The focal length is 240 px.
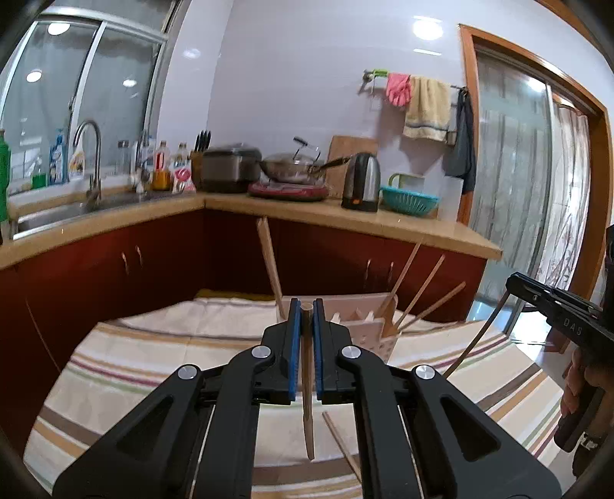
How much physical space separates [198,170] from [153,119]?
0.536 meters

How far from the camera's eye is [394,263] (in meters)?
0.717

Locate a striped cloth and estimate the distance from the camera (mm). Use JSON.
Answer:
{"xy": [127, 369], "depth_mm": 274}

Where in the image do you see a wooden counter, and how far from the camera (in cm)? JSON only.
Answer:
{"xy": [345, 219], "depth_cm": 72.7}

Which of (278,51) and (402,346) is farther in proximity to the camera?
(278,51)

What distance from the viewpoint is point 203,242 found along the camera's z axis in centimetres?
94.4

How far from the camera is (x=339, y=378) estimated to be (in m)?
0.071

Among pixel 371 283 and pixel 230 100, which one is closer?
pixel 371 283

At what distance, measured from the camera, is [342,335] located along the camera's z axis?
95 millimetres

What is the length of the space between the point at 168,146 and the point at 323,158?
87.2 centimetres

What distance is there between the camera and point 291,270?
0.849 metres

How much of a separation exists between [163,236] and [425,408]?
2.856 ft

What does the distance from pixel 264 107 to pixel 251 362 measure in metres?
1.538

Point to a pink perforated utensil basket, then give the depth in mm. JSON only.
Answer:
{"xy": [370, 332], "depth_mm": 291}

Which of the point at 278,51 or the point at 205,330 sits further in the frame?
the point at 278,51

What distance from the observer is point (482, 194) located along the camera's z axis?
1196mm

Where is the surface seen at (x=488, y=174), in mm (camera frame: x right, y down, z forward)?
(1181, -475, 1151)

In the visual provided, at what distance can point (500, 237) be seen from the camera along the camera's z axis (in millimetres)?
1212

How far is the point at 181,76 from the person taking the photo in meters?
1.076

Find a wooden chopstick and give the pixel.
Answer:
[308,403]

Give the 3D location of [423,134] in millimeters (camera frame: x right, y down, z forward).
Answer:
(564, -544, 948)
